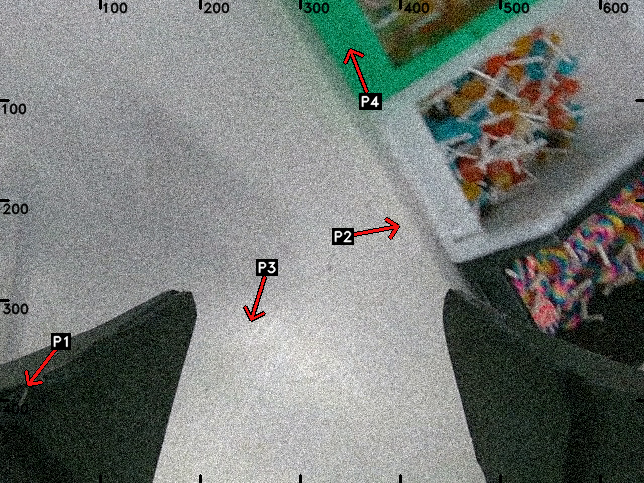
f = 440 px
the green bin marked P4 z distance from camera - 27.0 centimetres
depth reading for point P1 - 7.0 centimetres
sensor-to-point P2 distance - 32.3 centimetres
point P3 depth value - 29.2 centimetres
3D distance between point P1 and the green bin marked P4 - 25.3 centimetres
